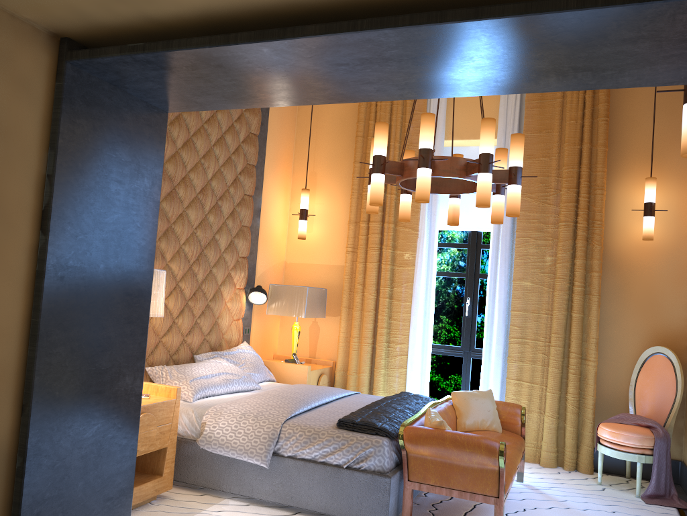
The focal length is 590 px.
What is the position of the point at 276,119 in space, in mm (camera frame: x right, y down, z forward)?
(-694, -1571, 6188)

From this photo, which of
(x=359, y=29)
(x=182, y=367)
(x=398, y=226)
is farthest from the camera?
(x=398, y=226)

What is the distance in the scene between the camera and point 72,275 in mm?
2229

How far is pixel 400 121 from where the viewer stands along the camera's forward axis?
19.6 ft

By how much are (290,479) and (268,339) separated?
2739mm

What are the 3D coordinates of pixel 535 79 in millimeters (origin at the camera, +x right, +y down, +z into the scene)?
(641, -635, 1982)

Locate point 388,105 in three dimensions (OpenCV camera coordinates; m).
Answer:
(0.45, -1.67, 6.01)

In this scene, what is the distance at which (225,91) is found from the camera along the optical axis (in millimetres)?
2341

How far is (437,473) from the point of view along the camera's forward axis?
348 centimetres

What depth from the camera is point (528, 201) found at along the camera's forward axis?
549cm

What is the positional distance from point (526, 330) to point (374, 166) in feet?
8.21

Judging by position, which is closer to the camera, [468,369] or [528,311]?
[528,311]

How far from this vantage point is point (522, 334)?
17.8ft

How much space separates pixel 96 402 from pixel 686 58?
2.38m

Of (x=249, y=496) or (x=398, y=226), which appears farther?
(x=398, y=226)

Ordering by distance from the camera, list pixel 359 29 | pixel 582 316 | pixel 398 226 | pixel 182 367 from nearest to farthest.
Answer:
pixel 359 29 → pixel 182 367 → pixel 582 316 → pixel 398 226

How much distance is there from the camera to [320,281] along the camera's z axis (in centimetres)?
636

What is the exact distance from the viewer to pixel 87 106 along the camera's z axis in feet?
7.39

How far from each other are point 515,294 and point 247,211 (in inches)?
102

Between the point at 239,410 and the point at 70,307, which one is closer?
the point at 70,307

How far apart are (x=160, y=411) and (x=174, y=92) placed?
2.02 meters

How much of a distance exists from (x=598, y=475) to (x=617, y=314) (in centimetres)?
141

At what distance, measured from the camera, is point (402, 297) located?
19.2 ft
